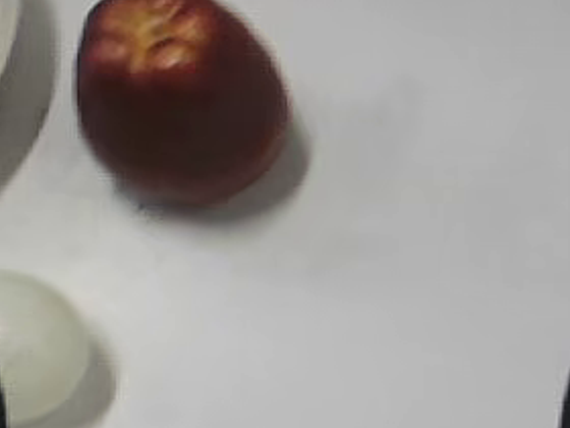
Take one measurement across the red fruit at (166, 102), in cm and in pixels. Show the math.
True size: about 5.9 cm
Opposite edges: (105, 164), (243, 26)
Size in pixels = sqrt((243 - 105)^2 + (164 - 26)^2) = 195 px
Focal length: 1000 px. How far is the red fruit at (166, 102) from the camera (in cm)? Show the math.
Depth = focal length * true size / size in pixels = 1000 * 5.9 / 195 = 30.3 cm
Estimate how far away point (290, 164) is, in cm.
32.2
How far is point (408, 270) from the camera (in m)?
0.306
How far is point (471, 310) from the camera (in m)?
0.300
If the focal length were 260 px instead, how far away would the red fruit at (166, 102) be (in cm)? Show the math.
Depth = focal length * true size / size in pixels = 260 * 5.9 / 195 = 7.9 cm
